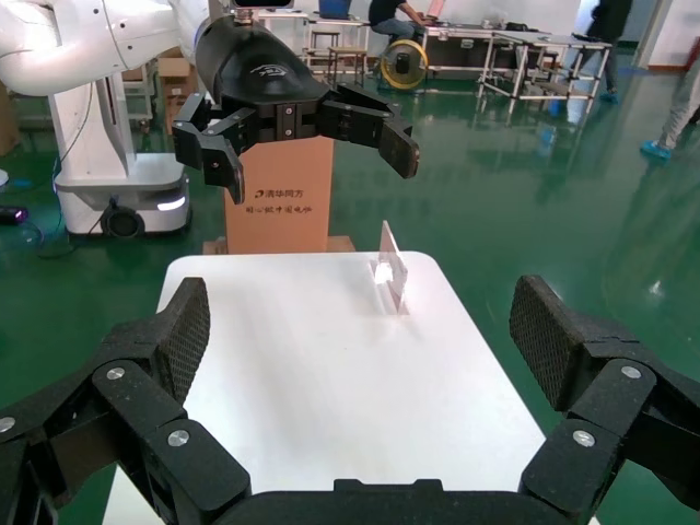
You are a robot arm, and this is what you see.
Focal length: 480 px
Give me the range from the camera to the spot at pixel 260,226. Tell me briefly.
5.1 feet.
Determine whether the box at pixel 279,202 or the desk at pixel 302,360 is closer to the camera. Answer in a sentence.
The closer one is the desk.
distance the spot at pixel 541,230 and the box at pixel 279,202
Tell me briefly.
5.5 feet or so.
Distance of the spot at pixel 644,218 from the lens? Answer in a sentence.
The spot at pixel 644,218 sits about 9.1 feet away.
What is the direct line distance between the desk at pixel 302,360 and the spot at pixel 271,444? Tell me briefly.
0.5 feet
